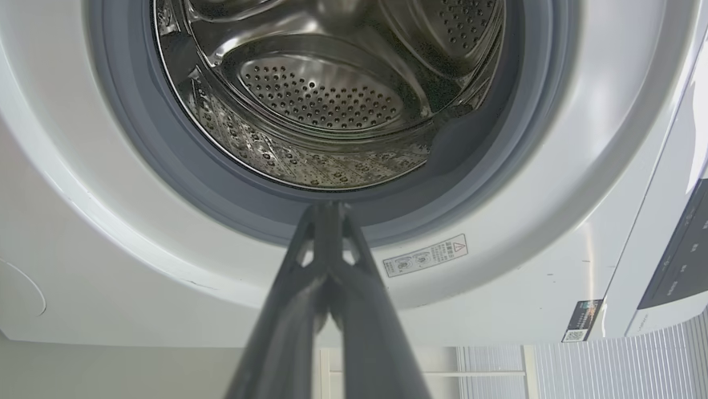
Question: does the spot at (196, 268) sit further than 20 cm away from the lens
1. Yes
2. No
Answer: 1.

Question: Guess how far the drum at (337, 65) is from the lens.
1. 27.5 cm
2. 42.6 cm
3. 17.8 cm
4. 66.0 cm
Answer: 4.

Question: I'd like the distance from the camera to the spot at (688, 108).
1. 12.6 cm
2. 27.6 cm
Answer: 2.

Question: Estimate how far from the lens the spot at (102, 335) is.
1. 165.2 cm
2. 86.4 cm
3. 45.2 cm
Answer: 3.

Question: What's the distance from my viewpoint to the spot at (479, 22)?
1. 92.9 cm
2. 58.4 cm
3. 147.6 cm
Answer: 2.

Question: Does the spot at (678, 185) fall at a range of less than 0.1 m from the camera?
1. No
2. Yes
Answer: 1.

